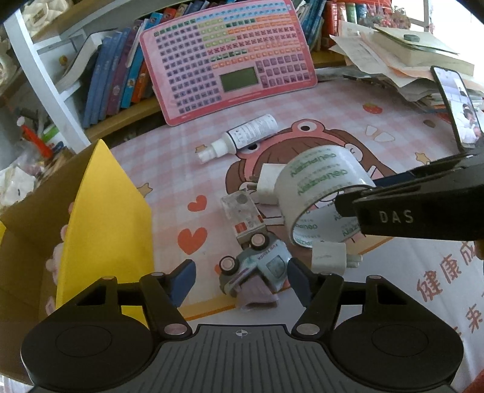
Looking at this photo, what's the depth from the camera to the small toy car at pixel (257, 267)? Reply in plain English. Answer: Close to 0.161 m.
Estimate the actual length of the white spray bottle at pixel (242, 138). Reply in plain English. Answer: 0.118 m or so.
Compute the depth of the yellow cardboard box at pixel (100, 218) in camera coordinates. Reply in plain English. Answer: That's 0.153 m.
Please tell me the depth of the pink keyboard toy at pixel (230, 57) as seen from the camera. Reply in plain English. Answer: It's roughly 0.358 m from the lens.
